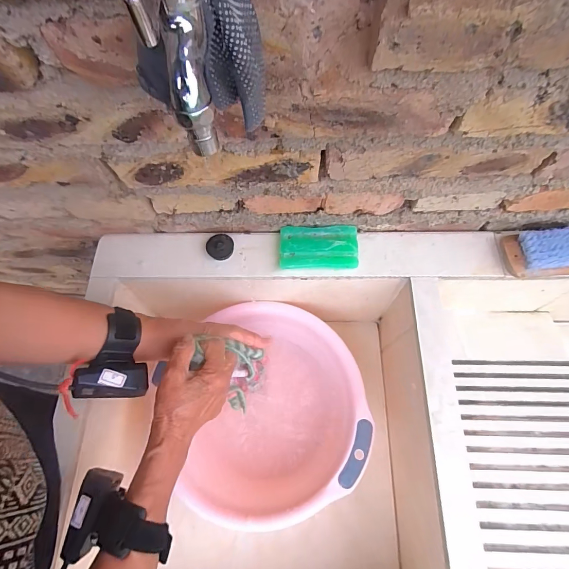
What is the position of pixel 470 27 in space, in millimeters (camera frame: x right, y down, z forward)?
(125, -173, 232)

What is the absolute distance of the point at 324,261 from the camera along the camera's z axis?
1.482ft

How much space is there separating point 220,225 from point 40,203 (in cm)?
22.6

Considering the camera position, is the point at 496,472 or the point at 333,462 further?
the point at 333,462

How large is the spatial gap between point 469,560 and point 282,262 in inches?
15.06

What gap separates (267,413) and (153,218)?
33.4 centimetres

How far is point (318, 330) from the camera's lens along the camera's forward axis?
52.5cm

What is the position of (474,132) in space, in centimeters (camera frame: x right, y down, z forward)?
(17.5, -14.0, 31.7)

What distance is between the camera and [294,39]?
9.32 inches

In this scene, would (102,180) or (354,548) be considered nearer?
(102,180)

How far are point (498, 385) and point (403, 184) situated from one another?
327mm

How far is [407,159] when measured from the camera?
1.144 ft

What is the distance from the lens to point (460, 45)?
0.796 feet

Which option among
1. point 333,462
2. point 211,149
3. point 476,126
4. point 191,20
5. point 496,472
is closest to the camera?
point 191,20

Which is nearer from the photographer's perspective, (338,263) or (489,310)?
(338,263)

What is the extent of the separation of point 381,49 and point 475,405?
45.1 cm

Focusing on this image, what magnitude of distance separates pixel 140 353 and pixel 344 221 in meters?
0.30

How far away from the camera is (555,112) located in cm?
29.5

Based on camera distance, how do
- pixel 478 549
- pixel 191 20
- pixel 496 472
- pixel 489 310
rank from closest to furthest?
pixel 191 20 → pixel 478 549 → pixel 496 472 → pixel 489 310

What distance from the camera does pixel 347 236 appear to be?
1.507 feet

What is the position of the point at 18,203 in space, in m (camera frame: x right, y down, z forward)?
(-0.338, -0.103, 0.438)

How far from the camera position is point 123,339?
0.37m

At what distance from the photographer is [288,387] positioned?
1.791ft
